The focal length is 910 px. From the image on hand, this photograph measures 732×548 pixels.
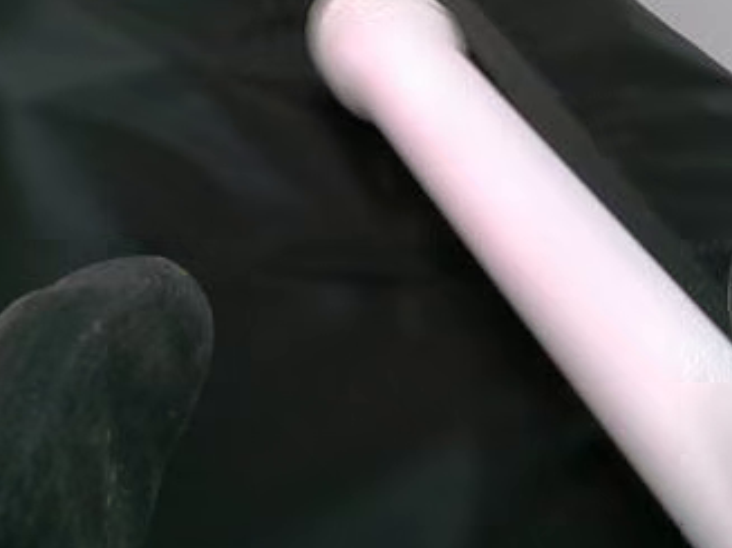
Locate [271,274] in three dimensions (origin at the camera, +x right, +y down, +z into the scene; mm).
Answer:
(-29, 0, 278)

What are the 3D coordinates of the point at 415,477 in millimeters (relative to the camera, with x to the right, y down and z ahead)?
(11, 46, 211)

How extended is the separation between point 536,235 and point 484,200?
21 mm

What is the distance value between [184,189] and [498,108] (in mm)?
115

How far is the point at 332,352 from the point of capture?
24.7 centimetres

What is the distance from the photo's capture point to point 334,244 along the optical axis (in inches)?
11.52

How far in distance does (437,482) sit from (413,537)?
1.7 cm

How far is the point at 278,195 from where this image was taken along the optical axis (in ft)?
1.033

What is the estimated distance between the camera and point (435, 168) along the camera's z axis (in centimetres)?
26.6

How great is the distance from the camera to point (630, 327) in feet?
0.684

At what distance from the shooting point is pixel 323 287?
0.274 meters

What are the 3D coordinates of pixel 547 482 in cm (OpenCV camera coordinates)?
(4.1, 4.7, 20.9)

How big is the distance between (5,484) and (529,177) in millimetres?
199

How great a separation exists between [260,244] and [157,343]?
8.00 inches

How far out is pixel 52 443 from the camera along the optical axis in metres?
0.068

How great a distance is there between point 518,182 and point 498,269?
0.082ft

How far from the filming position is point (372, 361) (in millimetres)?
245

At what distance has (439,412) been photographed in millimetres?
228
